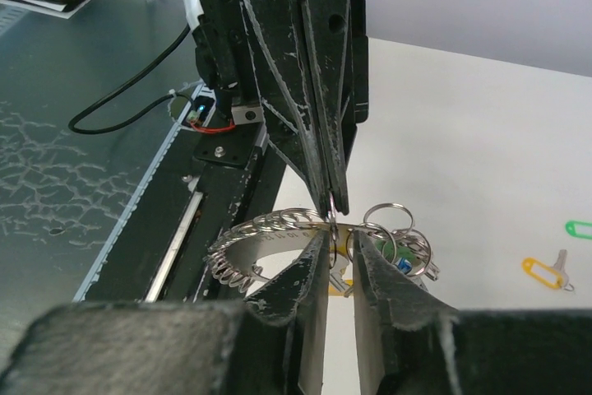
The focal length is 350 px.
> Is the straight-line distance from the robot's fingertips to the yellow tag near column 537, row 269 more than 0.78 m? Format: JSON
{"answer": false}
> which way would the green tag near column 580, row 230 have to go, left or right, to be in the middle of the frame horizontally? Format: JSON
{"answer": "left"}
